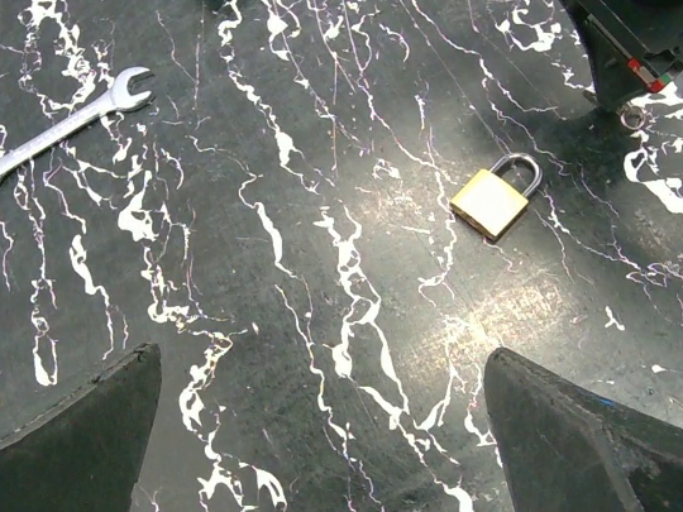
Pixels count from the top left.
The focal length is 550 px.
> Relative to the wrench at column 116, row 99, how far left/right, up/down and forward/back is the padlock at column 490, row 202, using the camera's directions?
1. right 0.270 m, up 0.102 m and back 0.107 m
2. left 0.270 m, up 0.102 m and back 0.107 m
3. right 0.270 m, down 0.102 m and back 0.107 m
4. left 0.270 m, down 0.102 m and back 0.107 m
3
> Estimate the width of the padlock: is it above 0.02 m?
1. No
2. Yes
2
